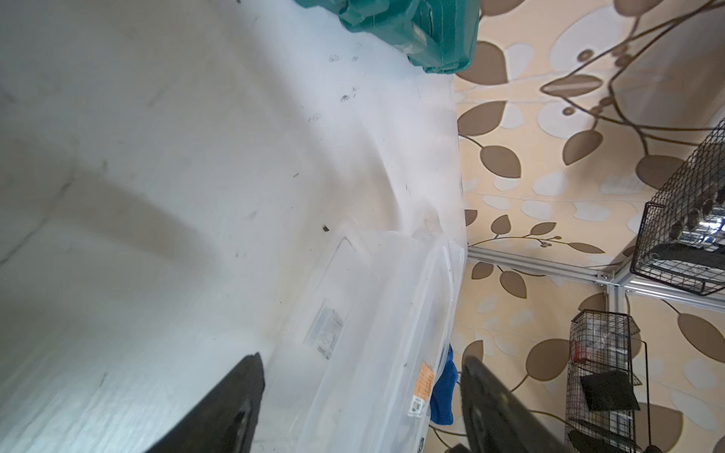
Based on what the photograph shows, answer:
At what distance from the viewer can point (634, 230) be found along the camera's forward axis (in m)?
0.579

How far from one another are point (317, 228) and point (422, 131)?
0.725ft

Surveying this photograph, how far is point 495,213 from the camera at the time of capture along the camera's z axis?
71.6 centimetres

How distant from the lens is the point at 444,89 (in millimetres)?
387

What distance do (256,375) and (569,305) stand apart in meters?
0.966

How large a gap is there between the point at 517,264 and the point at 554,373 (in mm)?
307

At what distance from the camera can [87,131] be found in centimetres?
7.8

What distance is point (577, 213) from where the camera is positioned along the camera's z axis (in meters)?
0.602

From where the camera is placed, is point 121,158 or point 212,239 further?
point 212,239

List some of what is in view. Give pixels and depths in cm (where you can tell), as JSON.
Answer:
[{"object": "blue cloth", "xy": [442, 393], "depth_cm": 51.9}, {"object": "deep box", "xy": [372, 334]}]

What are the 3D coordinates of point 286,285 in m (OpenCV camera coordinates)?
(-0.048, 0.035, 0.160)

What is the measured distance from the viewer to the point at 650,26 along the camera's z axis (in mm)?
313

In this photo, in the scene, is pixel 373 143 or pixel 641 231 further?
pixel 641 231

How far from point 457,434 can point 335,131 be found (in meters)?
0.869

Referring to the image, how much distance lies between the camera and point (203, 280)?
0.116 meters

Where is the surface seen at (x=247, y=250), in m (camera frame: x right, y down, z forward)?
(-0.060, 0.012, 0.132)

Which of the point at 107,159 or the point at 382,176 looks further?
the point at 382,176

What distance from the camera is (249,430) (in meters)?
0.084
